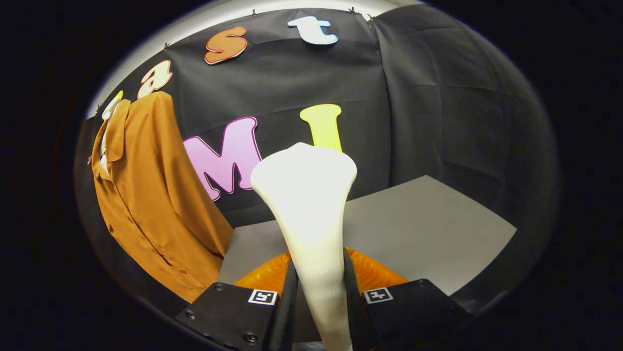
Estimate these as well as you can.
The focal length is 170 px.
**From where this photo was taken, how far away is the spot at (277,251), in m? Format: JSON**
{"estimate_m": 0.258}

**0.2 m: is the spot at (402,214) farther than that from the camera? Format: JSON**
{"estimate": true}

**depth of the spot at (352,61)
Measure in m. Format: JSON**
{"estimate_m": 0.586}

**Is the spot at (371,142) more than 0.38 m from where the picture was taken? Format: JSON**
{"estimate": true}

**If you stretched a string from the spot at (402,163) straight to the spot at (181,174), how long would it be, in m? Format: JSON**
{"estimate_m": 0.908}

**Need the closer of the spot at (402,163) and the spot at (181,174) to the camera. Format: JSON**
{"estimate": "spot at (181,174)"}

